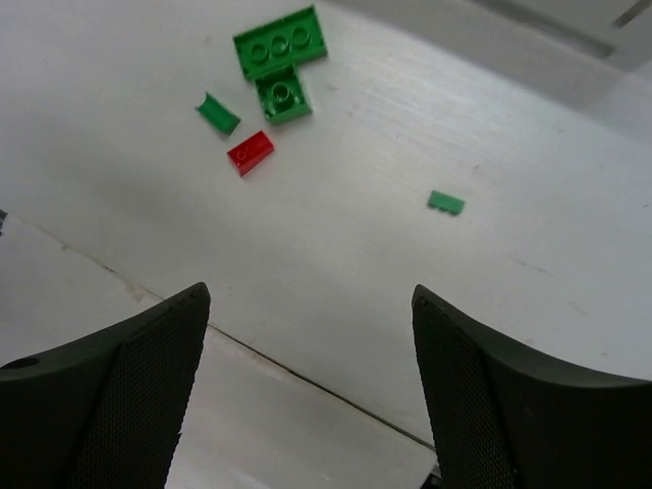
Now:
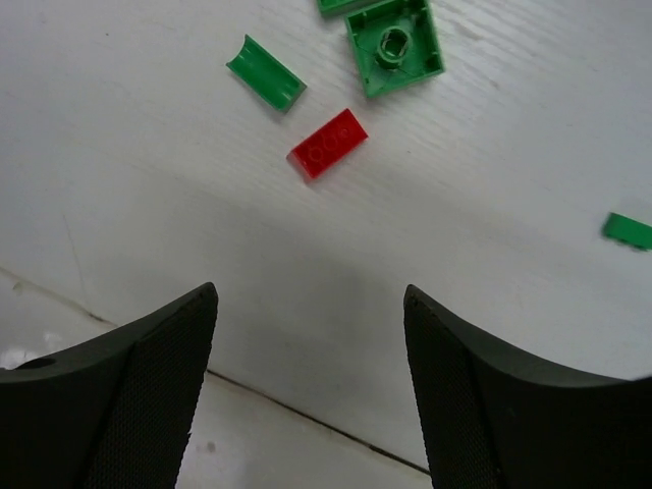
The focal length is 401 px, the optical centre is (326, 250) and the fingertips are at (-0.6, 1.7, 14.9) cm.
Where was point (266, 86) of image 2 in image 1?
[218, 120]
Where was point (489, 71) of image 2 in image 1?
[345, 107]
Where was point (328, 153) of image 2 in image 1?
[249, 155]
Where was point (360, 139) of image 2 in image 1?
[268, 147]
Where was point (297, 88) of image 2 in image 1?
[235, 121]
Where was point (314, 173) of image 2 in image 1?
[242, 168]
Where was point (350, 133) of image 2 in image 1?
[263, 144]
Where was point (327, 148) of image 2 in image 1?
[249, 152]
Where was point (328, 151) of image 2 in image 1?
[249, 154]
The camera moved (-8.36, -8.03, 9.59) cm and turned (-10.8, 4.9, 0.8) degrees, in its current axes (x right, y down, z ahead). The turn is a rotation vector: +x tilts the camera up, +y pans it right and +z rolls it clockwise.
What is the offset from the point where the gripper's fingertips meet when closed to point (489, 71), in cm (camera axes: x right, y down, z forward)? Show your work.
In image 1: (345, 107)
Lens distortion: small
Corrected for the turn = (345, 107) rotated by (10.8, -4.9, -0.8) degrees = (308, 14)
Shift in x = 308 − 489 = -181 px
Pixels from centre = 308 − 326 = -18 px
Depth = (focal length × move right − pixels from centre × move ahead) / shift = (401 × (-8.36) − (-18) × 9.59) / (-181) = (-3352.36 − (-172.62)) / (-181) = -3179.74 / (-181) = 17.6 cm
Right of the camera ≈ 7.3 cm
Down from the camera ≈ -8.0 cm
From the fingertips = (right, down, depth) − fingertips = (7.3, -8.0, 17.6) − (-0.6, 1.7, 14.9) = (7.9, -9.7, 2.7) cm
Between the fingers? no
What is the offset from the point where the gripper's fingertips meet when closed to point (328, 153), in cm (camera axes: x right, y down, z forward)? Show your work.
In image 1: (249, 155)
Lens distortion: small
Corrected for the turn = (249, 155) rotated by (10.8, -4.9, -0.8) degrees = (204, 69)
Shift in x = 204 − 328 = -124 px
Pixels from centre = 204 − 326 = -122 px
Depth = (focal length × move right − pixels from centre × move ahead) / shift = (401 × (-8.36) − (-122) × 9.59) / (-124) = (-3352.36 − (-1169.98)) / (-124) = -2182.38 / (-124) = 17.6 cm
Right of the camera = (x − centre x) × depth / focal length = (328 − 326) × 17.6 / 401 = 0.1 cm
Down from the camera = (y − centre y) × depth / focal length = (153 − 250) × 17.6 / 401 = -4.3 cm
From the fingertips = (right, down, depth) − fingertips = (0.1, -4.3, 17.6) − (-0.6, 1.7, 14.9) = (0.7, -6.0, 2.7) cm
Between the fingers? no
